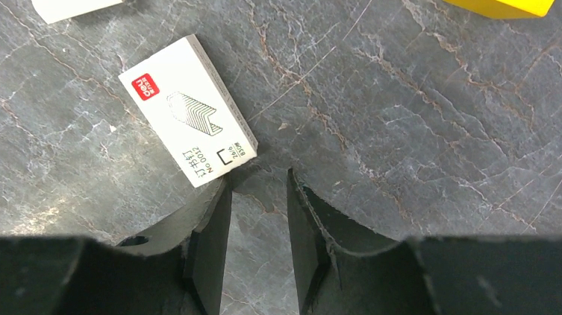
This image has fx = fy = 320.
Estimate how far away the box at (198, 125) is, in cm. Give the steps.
True size ~ 5.4 cm
Edge pixels: (155, 53), (226, 172)
Size in the image = sqrt((226 - 155)**2 + (172 - 53)**2) = 139 px
Distance from the camera = focal length * true size / size in the image = 320 * 5.4 / 139 = 12.4 cm
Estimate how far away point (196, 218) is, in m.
0.091
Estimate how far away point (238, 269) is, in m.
0.171
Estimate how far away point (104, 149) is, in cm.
14.6
